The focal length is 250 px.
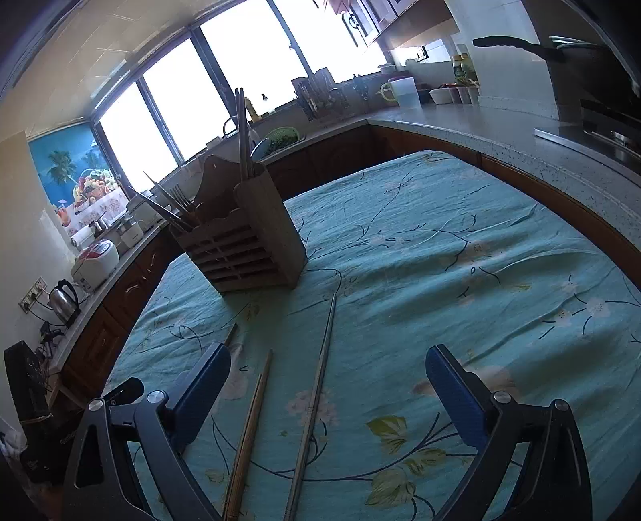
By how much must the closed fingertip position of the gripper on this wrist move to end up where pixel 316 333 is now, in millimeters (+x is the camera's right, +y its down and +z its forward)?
(-9, 17, 89)

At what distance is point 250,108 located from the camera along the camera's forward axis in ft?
4.989

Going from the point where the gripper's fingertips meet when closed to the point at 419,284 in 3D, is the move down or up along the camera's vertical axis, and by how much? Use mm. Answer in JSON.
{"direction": "up", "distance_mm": 27}

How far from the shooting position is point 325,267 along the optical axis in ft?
0.946

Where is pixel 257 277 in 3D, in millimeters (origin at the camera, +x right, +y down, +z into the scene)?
(-82, 3, 289)

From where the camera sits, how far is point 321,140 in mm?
1174

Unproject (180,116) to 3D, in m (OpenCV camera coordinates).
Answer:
(-1.290, -1.403, 1.573)

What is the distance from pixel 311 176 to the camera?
50.90 inches

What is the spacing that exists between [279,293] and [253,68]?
212.3 cm

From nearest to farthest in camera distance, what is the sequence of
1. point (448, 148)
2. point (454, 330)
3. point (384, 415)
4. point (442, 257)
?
point (384, 415)
point (454, 330)
point (442, 257)
point (448, 148)

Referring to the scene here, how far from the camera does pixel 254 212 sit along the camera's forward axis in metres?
0.237

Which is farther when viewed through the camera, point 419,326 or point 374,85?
point 374,85

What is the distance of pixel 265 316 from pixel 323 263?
9.4 centimetres

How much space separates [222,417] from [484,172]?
48.2cm

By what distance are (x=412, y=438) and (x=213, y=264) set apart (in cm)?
29.0

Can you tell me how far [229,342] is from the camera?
0.252 m

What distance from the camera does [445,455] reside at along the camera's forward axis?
100mm

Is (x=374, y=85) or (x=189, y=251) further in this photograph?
(x=374, y=85)

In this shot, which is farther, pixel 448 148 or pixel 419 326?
pixel 448 148

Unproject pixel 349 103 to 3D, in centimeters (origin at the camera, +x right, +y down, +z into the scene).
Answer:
(17.6, -123.3, 146.6)

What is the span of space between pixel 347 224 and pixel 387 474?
0.305 m

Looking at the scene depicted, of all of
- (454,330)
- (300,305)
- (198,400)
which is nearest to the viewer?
(198,400)

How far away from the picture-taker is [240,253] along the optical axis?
273mm

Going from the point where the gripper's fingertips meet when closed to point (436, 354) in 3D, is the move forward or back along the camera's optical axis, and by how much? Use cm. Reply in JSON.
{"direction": "back", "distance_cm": 3.3}

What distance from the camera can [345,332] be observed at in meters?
0.206

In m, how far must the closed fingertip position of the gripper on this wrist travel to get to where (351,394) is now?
0.060

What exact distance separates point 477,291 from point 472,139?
318mm
